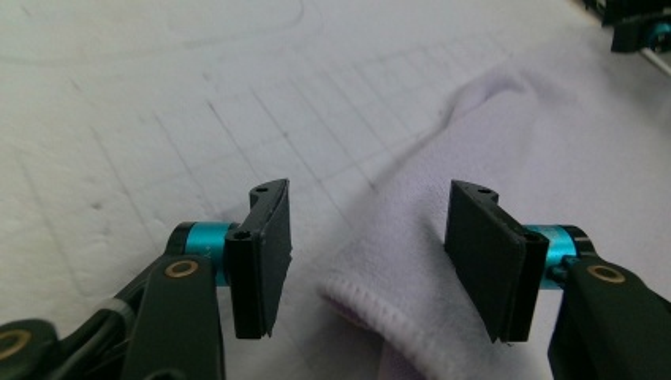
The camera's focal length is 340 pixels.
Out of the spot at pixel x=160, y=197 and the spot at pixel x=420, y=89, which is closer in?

The spot at pixel x=160, y=197

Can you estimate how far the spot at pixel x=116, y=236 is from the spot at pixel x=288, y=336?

Approximately 0.057 m

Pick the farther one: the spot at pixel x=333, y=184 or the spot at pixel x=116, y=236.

The spot at pixel x=333, y=184

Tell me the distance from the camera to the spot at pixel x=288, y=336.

Approximately 0.099 m

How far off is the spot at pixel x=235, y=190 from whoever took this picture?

Approximately 0.117 m

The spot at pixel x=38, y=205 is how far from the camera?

Approximately 0.094 m

